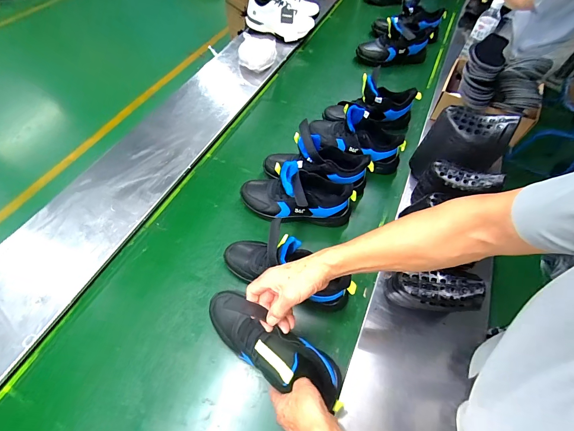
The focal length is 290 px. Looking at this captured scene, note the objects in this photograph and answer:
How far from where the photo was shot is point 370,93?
2.935 ft

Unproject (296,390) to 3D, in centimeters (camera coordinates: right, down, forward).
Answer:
(1.5, 27.3, 45.7)

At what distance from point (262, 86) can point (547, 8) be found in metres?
1.026

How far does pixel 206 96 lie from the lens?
1.038 m

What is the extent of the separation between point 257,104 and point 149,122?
364 mm

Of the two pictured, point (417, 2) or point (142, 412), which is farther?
point (417, 2)

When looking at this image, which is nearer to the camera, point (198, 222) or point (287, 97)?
point (198, 222)

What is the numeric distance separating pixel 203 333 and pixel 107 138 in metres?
2.017

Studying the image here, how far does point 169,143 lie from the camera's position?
888 mm

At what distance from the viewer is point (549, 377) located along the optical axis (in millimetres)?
257

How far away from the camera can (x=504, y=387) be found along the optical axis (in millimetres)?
299

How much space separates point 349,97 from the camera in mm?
1049

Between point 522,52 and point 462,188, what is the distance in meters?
0.982

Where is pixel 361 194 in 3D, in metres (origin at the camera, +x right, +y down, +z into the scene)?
(0.213, -0.060, 0.832)

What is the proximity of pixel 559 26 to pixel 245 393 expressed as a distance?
1.594m

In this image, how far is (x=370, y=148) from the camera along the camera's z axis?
0.832 meters

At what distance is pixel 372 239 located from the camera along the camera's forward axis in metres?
0.419

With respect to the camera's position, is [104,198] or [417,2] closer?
[104,198]

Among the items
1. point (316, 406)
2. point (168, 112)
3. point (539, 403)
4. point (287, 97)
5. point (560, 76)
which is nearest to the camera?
point (539, 403)

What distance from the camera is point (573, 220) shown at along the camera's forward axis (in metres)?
0.262

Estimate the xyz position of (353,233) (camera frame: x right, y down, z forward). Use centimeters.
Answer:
(17.5, 4.8, 76.8)

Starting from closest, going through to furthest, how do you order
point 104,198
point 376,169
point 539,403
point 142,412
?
point 539,403 < point 142,412 < point 104,198 < point 376,169

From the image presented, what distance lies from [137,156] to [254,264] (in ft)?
1.657
